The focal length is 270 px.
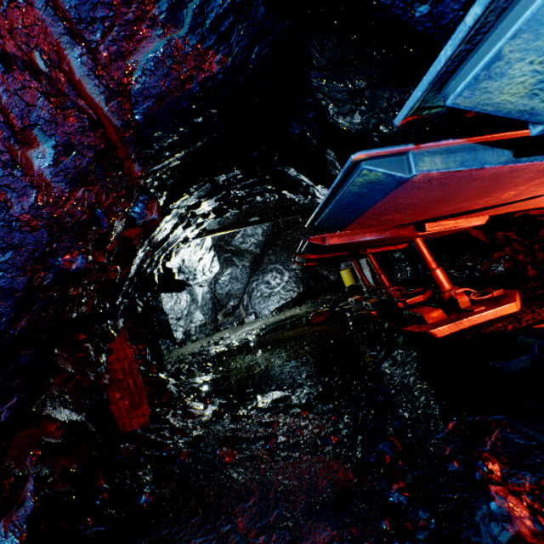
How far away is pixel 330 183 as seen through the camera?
15.1ft

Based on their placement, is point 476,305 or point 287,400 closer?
point 287,400

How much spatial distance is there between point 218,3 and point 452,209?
2622mm

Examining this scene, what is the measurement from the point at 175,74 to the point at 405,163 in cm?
144

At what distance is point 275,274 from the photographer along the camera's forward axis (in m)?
16.7

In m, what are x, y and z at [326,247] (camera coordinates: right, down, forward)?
(1.00, -0.44, 4.95)

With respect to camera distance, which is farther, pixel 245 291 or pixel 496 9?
pixel 245 291

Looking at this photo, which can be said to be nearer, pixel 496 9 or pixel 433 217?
pixel 496 9

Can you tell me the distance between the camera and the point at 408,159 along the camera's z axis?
5.56 ft

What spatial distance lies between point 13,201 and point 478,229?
7.84m

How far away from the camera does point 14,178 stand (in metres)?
1.18

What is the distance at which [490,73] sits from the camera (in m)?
0.67

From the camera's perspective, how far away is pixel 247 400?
5.13m

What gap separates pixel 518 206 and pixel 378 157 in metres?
2.52

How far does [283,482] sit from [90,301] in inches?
113

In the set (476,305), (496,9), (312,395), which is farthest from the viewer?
(476,305)

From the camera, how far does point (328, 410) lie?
3.63 meters

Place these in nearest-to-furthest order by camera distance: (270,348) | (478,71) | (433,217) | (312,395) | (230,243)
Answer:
(478,71) → (433,217) → (312,395) → (270,348) → (230,243)

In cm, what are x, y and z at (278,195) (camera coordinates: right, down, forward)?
(13, -158, 564)

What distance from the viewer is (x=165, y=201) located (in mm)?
3402

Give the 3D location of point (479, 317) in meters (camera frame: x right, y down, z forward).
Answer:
(3.34, 0.73, 4.37)

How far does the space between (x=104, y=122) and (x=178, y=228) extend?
2.94 m

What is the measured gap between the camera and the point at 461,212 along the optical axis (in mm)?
2982
